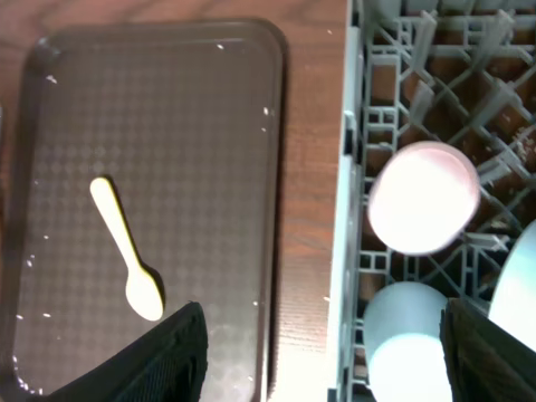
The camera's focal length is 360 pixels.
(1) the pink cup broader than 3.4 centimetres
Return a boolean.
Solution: true
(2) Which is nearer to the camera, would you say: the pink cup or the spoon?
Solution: the pink cup
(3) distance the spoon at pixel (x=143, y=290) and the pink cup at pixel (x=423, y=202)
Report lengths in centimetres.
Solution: 30.2 centimetres
